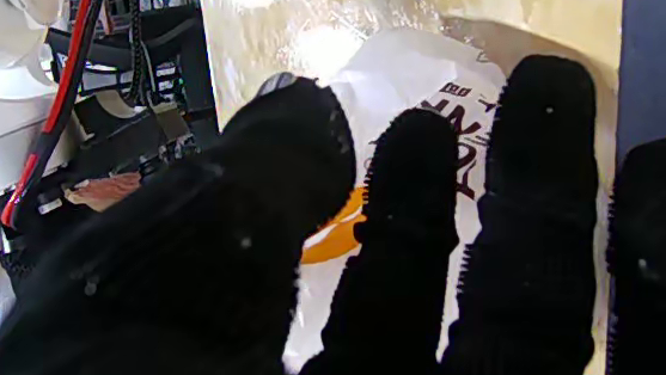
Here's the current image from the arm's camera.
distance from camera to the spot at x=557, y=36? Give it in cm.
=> 24.0 cm.
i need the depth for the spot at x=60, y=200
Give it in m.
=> 0.291 m.
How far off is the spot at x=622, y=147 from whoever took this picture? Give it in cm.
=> 19.1 cm.
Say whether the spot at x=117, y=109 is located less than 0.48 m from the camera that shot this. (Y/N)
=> Y.
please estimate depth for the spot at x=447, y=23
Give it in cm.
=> 30.4 cm.
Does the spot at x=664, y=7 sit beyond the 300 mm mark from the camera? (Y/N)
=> N.
